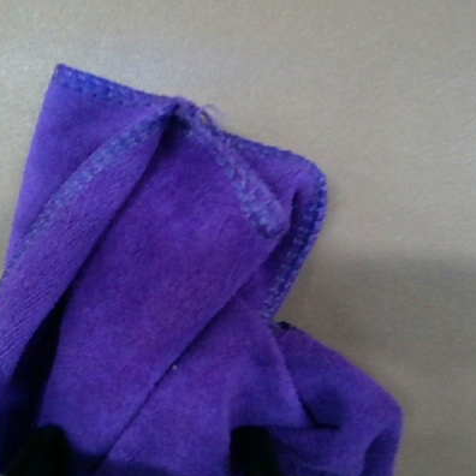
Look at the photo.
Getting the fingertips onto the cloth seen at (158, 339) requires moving 3 mm right, 48 mm up and 34 mm back.
